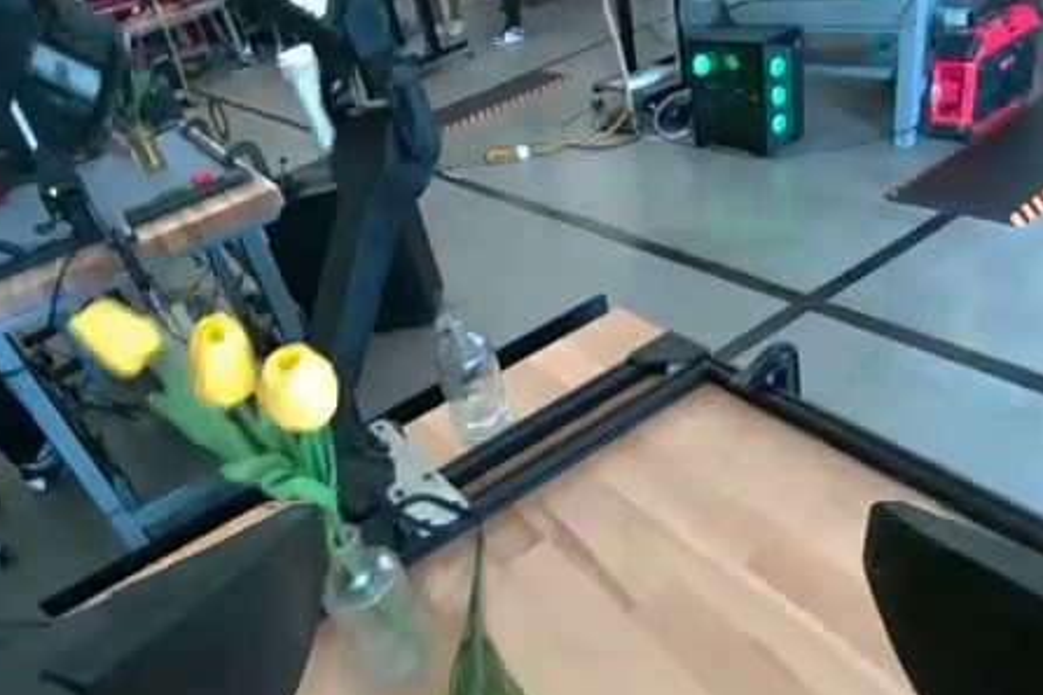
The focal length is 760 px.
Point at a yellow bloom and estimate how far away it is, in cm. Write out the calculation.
Location: (115, 333)
Edge pixels: (89, 304), (147, 362)
Size in the image = sqrt((147 - 89)**2 + (362 - 304)**2) = 82 px
True size ~ 5.0 cm
Distance from the camera = focal length * true size / size in the image = 760 * 5.0 / 82 = 46.3 cm
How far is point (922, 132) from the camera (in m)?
3.177
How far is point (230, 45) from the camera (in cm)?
533.6
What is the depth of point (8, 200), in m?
2.147
